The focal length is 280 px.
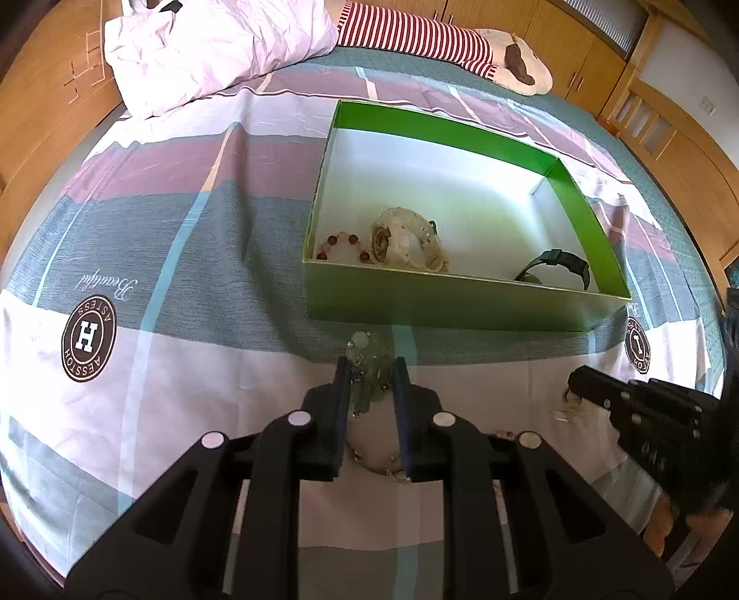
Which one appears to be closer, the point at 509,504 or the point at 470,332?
the point at 509,504

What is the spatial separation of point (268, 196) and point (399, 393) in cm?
23.2

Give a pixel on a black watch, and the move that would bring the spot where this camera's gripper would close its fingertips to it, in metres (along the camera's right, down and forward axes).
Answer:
[562,260], offset (0.163, -0.064, 0.067)

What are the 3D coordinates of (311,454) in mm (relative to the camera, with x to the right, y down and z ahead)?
(-15, 43, 67)

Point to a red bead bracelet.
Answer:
[342,244]

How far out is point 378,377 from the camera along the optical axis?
0.442 feet

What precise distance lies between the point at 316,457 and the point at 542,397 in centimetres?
20.9

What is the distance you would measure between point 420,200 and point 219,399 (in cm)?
25.6

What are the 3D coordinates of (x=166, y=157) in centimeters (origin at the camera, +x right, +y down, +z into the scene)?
(-26.4, -17.9, 26.9)

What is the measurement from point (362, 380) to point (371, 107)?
0.25 m

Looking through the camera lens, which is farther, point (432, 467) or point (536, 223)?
point (536, 223)

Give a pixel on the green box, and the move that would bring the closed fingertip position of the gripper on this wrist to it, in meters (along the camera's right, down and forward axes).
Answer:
(462,306), offset (0.061, -0.027, 0.049)

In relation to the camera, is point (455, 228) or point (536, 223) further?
point (536, 223)

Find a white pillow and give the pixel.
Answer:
(216, 46)

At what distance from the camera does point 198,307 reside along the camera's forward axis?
188 mm

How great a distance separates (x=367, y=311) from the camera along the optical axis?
18.8 centimetres

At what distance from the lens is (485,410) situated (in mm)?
185

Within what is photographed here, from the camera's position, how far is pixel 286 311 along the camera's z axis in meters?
0.20

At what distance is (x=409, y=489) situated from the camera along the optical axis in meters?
0.15

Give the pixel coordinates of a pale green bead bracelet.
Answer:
(366, 353)

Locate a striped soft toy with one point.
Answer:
[415,36]

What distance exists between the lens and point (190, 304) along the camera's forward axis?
188 millimetres

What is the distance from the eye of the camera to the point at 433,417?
7.7 cm
